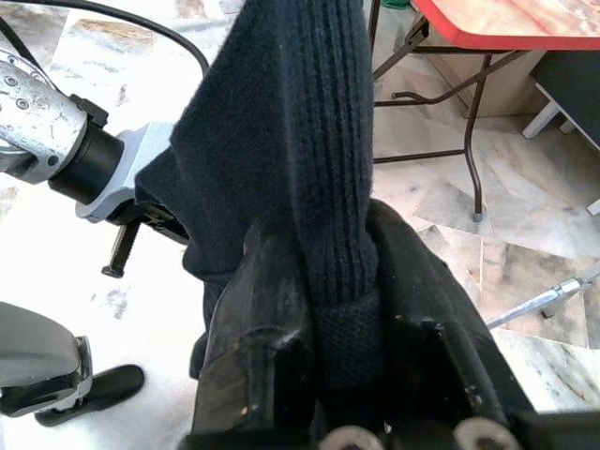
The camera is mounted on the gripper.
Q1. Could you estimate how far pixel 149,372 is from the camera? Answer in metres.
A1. roughly 0.810 metres

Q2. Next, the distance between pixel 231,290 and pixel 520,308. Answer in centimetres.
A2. roughly 94.7 centimetres

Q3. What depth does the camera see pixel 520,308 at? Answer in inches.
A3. roughly 33.2 inches

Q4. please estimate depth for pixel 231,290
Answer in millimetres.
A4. roughly 66 millimetres

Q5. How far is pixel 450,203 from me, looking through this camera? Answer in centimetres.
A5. roughly 125.6 centimetres

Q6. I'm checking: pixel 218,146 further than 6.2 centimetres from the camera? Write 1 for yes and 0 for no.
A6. 1

